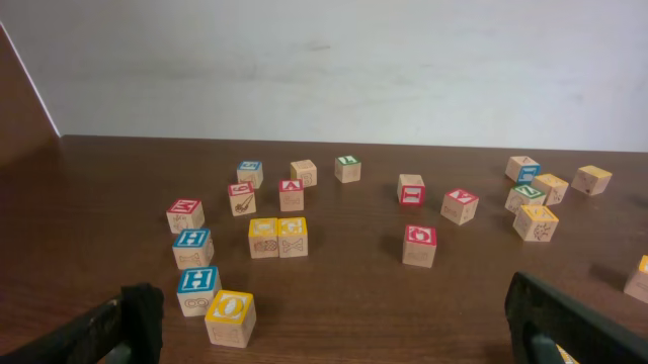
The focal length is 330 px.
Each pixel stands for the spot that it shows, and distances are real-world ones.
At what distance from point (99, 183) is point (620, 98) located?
88.9cm

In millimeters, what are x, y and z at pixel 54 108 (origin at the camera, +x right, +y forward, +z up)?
(-547, 659, 150)

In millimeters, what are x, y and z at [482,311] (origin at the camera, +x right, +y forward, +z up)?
(144, 297, -117)

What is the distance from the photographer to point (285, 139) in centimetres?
65.6

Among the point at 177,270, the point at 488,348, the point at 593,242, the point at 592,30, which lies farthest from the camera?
the point at 592,30

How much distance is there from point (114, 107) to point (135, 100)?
4.9 cm

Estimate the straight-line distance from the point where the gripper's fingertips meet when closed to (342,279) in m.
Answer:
0.244

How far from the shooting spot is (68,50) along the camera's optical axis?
601mm

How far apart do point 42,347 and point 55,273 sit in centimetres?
36.2

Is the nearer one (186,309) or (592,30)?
(186,309)

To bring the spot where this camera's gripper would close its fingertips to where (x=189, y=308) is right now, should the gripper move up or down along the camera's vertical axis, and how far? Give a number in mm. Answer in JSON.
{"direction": "down", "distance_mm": 75}

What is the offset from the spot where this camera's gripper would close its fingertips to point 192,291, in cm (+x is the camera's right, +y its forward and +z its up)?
(-10.8, 17.6, -5.7)

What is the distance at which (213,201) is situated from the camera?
0.458 m

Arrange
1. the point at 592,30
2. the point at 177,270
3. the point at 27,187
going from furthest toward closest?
the point at 592,30 > the point at 27,187 > the point at 177,270

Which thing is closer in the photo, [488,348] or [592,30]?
[488,348]

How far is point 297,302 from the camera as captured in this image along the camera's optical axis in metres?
0.303

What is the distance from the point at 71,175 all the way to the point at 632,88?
96.2 cm

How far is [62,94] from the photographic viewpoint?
25.34 inches

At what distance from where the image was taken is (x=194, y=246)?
32.1cm

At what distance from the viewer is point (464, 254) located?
14.53 inches

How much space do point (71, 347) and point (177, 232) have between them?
0.347 metres

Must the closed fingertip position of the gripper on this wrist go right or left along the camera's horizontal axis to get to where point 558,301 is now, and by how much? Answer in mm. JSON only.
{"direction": "right", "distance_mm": 52}

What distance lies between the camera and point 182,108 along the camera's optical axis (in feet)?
2.096

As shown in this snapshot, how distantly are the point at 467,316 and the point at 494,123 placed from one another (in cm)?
44.0

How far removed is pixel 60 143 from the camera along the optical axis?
649 mm

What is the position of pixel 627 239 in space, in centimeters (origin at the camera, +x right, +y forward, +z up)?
(36.7, 39.4, -6.8)

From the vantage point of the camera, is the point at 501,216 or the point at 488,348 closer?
the point at 488,348
